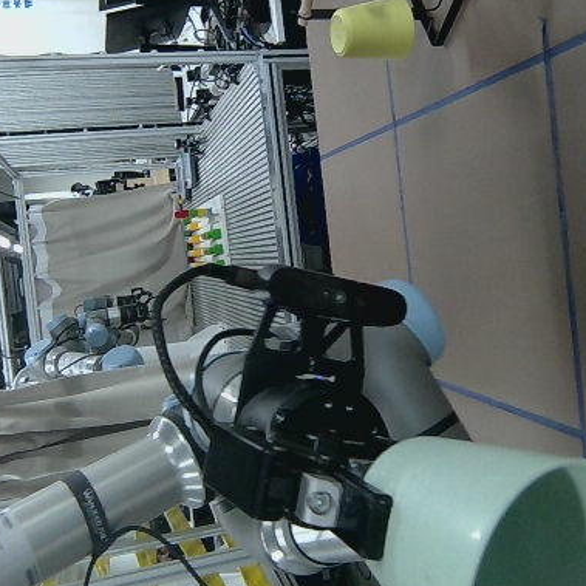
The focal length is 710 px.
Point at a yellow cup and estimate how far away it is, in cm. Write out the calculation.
Position in the image: (374, 28)
Edge pixels: (330, 27), (413, 27)
Size in pixels = 413 - 330 = 83 px
Physical size: about 10.1 cm
Depth = focal length * physical size / size in pixels = 710 * 10.1 / 83 = 86.4 cm
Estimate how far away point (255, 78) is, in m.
2.195
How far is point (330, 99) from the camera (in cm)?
141.6
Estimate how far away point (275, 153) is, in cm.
215.5
